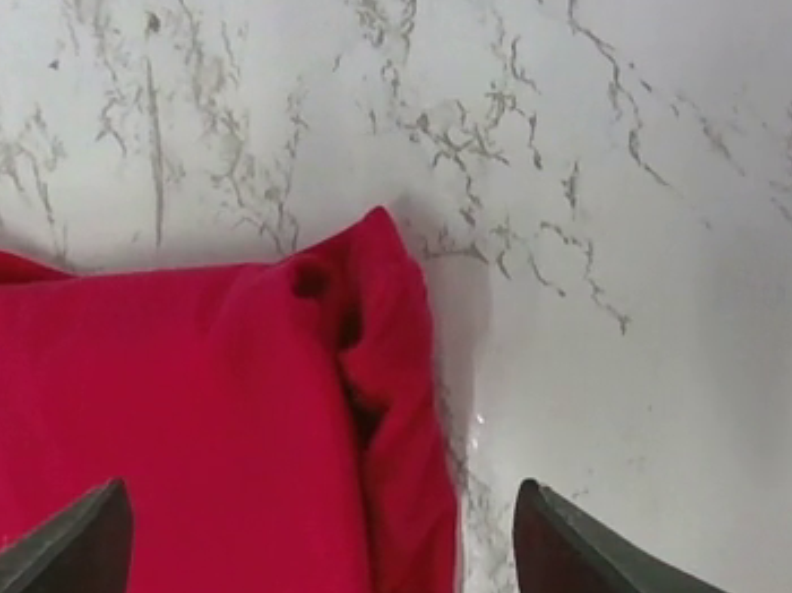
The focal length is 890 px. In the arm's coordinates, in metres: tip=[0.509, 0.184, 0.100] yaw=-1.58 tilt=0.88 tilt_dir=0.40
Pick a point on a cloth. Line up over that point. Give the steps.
Cloth: pixel (256, 397)
Where the gripper would land: (456, 447)
Offset right in the picture ≈ -0.040 m
Offset up in the picture ≈ 0.014 m
Picture right, in the arm's axes = (cos(yaw), sin(yaw)) = (cos(-1.58), sin(-1.58)) = (-0.009, -1.000)
Picture up, in the arm's axes = (-sin(yaw), cos(yaw)) = (1.000, -0.009)
Move = offset right * picture right + offset up * picture up = -0.040 * (-0.009, -1.000) + 0.014 * (1.000, -0.009) = (0.014, 0.040) m
Goal = tip + move = (0.509, 0.184) + (0.014, 0.040) = (0.523, 0.224) m
Length of the move = sqrt(0.014^2 + 0.040^2) = 0.042 m
Lined up already (within 0.02 m)? 0.042 >= 0.02, so no
